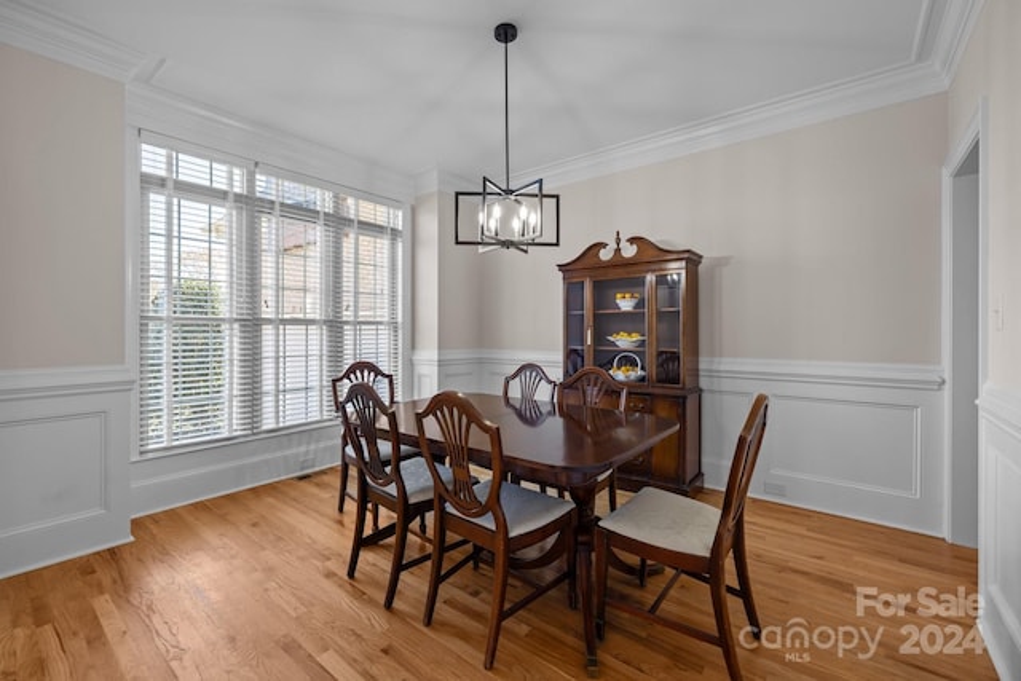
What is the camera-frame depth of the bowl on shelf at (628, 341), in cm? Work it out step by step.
Edge pixels: (606, 337), (644, 340)
Physical size parallel to the image plane: about 29.6 cm
Size in pixels = sqrt((644 - 606)^2 + (340 - 337)^2) = 38 px
Focal length: about 480 px
Depth = focal length * physical size / size in pixels = 480 * 29.6 / 38 = 373.9 cm
